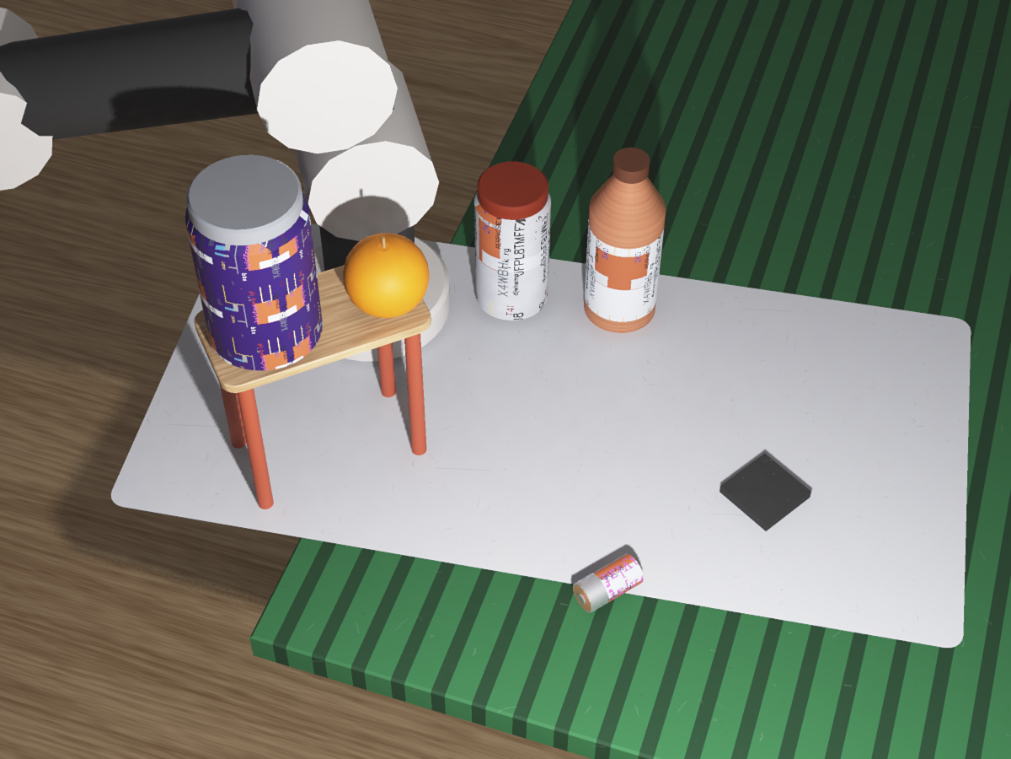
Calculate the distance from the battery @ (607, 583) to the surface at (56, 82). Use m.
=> 0.58 metres
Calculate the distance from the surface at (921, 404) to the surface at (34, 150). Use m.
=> 0.77 metres
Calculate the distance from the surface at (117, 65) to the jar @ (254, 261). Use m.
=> 0.24 metres
